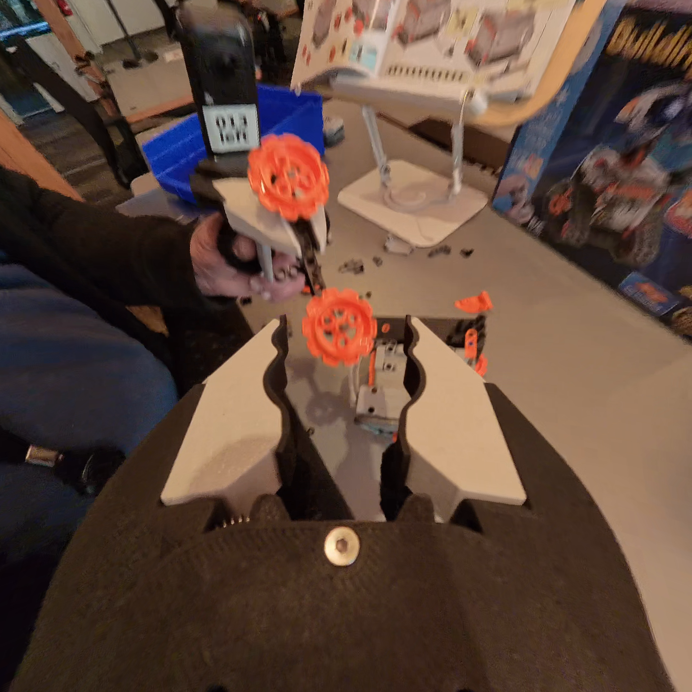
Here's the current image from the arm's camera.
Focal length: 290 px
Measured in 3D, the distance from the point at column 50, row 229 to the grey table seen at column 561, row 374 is 56.1 cm.
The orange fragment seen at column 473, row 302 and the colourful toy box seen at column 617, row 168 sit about 19.3 cm from each other.
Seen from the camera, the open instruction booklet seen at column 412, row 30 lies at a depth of 33.5 cm.
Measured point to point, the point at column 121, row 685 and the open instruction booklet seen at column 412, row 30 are 51.6 cm apart.
